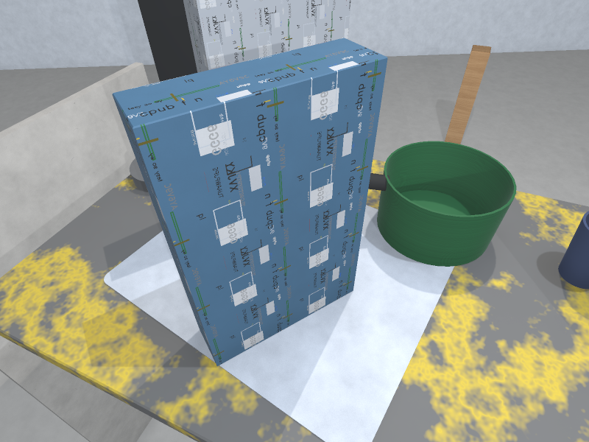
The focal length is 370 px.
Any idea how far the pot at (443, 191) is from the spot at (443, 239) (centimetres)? 16.8 centimetres.
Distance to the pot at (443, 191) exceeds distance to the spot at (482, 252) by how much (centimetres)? 9.7 centimetres.
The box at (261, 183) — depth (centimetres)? 28.7 centimetres.
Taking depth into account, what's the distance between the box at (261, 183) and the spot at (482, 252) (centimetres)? 37.6 centimetres.
